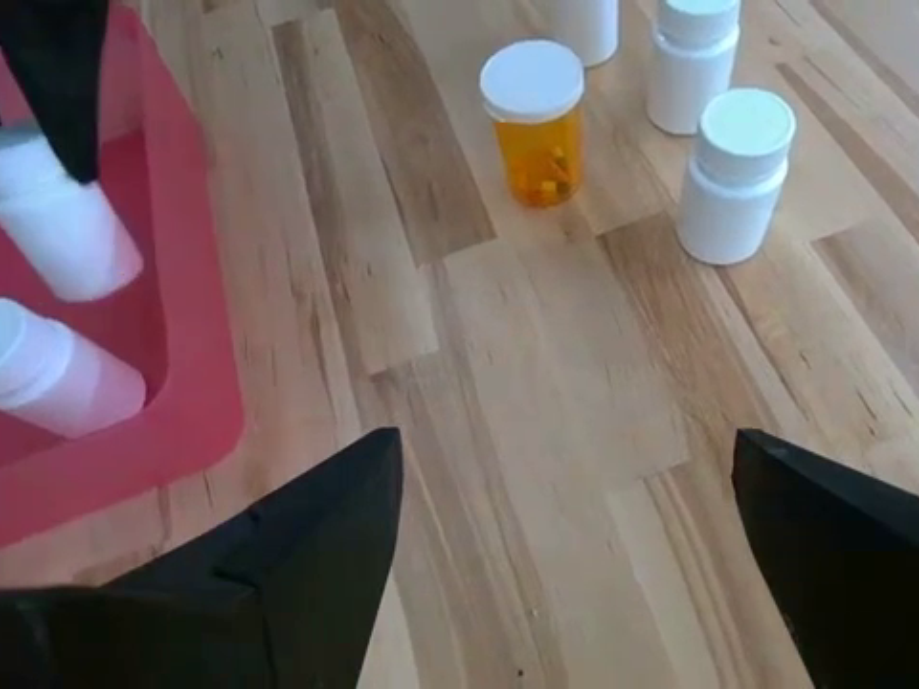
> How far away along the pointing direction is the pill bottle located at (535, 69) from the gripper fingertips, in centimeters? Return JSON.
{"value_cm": 19.7}
